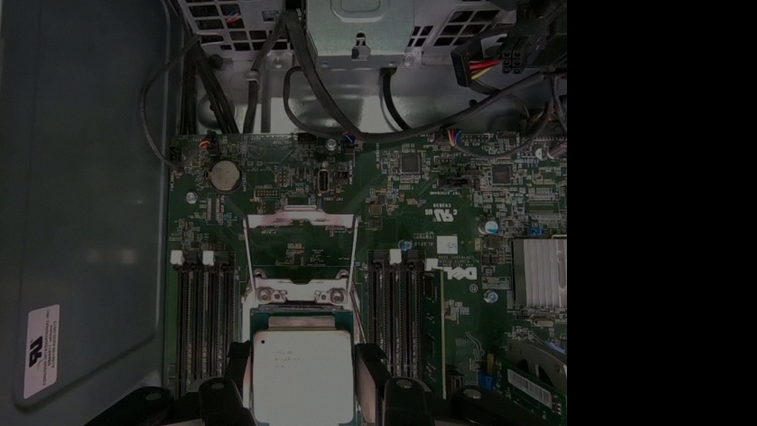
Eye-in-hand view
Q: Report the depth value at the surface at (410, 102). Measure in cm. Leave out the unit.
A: 25.2
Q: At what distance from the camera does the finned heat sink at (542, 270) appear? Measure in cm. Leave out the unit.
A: 21.5
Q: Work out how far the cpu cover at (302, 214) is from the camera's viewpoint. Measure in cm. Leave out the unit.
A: 23.5
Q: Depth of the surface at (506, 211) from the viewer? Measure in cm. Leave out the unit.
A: 22.8
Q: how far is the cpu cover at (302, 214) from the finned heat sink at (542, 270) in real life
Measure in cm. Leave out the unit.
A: 15.0
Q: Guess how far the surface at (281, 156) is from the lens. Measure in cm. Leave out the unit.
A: 24.2
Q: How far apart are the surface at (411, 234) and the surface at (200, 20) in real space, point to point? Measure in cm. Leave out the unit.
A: 18.9
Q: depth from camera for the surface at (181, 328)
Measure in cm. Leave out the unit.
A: 23.2
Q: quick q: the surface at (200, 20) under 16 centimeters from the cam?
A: no
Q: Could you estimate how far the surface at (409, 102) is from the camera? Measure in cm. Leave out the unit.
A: 25.2
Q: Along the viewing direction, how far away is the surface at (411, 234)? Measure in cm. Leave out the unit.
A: 23.1
